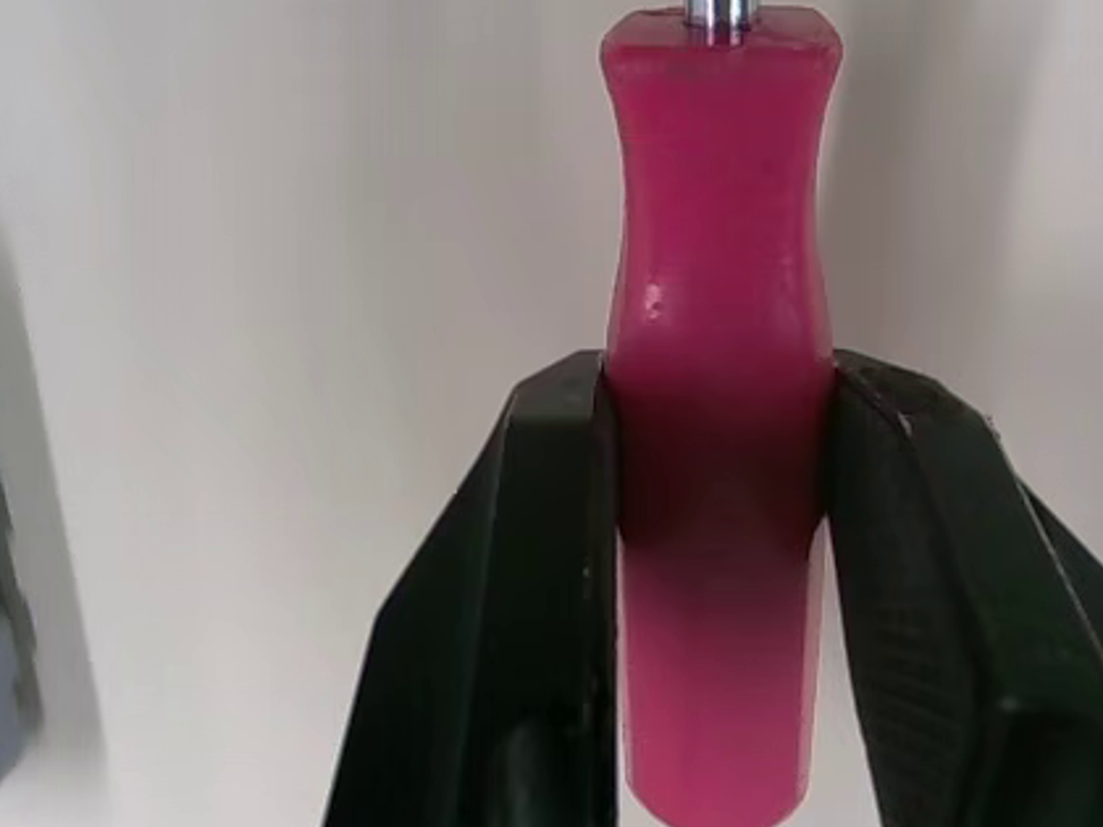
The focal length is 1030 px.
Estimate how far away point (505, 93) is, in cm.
13.5
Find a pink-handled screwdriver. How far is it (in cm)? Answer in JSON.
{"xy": [720, 374], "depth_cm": 8.6}
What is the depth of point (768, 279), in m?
0.084
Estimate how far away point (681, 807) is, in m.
0.104
